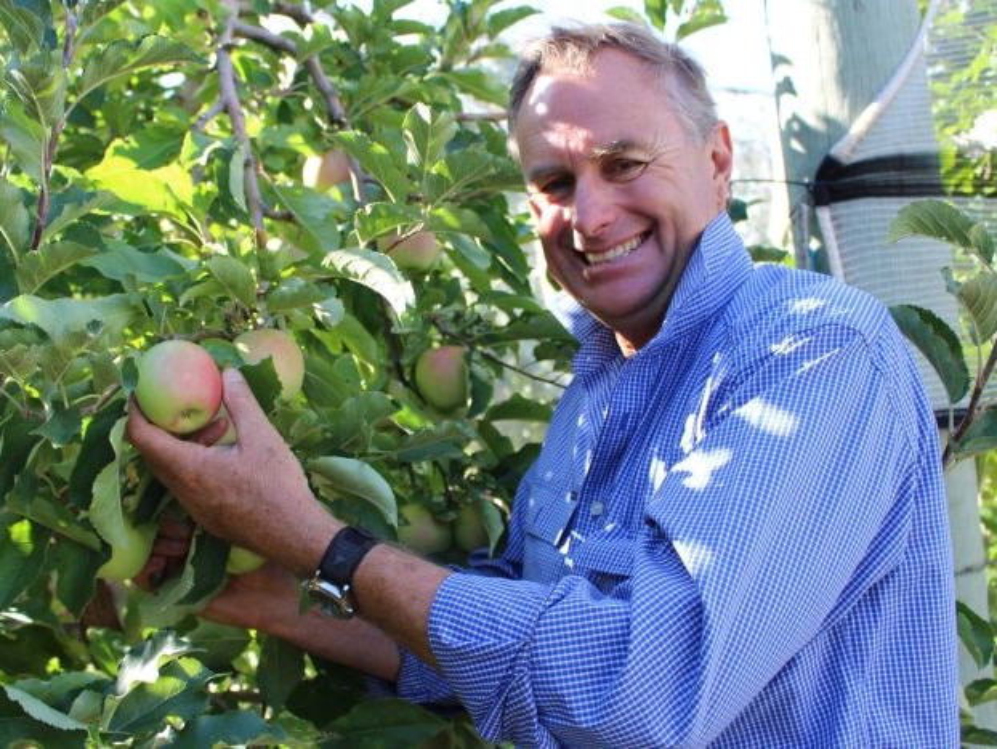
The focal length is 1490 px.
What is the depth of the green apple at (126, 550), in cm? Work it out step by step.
Opposite edges: (145, 525), (114, 582)
Physical span ~ 6.1 cm
Span in the image = sqrt((145 - 114)**2 + (582 - 525)**2) = 65 px
Distance = focal length * physical span / span in the image = 1490 * 6.1 / 65 = 139.8 cm
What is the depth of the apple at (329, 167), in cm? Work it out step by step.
Opposite edges: (301, 171), (351, 171)
Physical span ~ 6.8 cm
Span in the image = 351 - 301 = 50 px
Distance = focal length * physical span / span in the image = 1490 * 6.8 / 50 = 202.6 cm
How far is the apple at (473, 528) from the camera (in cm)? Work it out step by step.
Opposite edges: (463, 505), (478, 550)
Physical span ~ 5.6 cm
Span in the image = sqrt((478 - 463)**2 + (550 - 505)**2) = 47 px
Distance = focal length * physical span / span in the image = 1490 * 5.6 / 47 = 177.5 cm
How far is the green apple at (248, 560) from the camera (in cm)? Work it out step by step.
Opposite edges: (226, 560), (265, 560)
Physical span ~ 3.8 cm
Span in the image = 265 - 226 = 39 px
Distance = focal length * physical span / span in the image = 1490 * 3.8 / 39 = 145.2 cm
